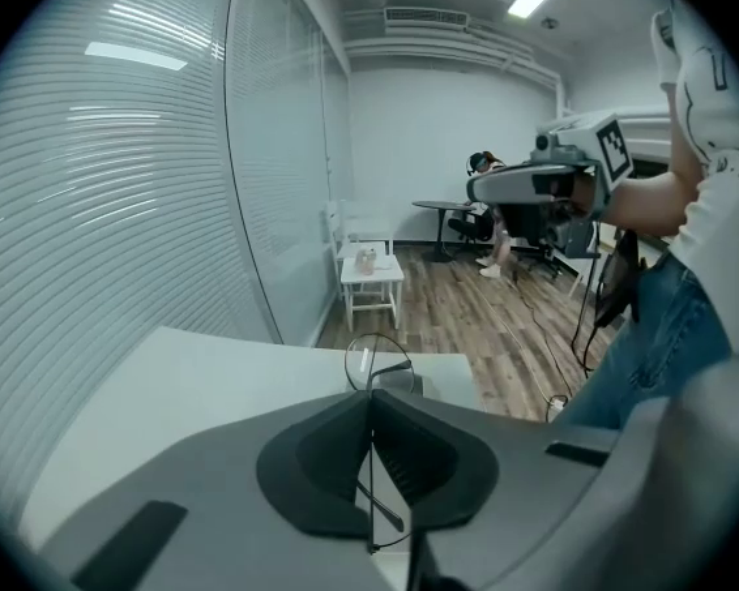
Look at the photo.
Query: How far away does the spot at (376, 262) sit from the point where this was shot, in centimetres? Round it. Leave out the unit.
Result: 140
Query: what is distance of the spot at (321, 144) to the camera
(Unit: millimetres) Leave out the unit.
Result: 1311
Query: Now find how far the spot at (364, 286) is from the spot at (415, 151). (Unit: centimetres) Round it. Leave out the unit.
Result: 216
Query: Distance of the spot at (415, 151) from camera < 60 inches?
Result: no
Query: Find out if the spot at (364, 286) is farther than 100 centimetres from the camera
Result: yes
